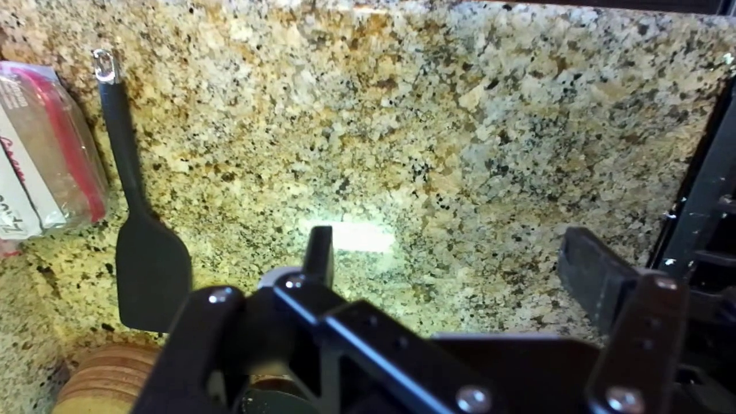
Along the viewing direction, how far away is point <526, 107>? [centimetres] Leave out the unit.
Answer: 39.9
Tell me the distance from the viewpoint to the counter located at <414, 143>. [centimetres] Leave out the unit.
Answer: 42.3
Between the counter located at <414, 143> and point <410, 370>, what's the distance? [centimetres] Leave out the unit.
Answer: 36.2
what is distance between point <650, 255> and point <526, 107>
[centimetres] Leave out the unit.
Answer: 22.2
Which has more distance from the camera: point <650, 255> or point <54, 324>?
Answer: point <54, 324>
